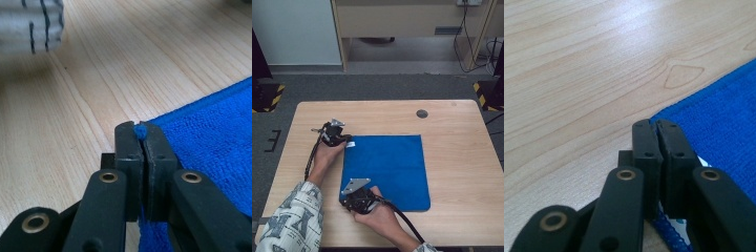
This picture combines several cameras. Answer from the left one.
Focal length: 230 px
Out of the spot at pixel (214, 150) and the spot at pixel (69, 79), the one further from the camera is the spot at pixel (69, 79).
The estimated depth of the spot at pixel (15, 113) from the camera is 147 millimeters.
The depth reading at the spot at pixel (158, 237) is 85 millimeters.
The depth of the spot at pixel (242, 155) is 100 millimeters.
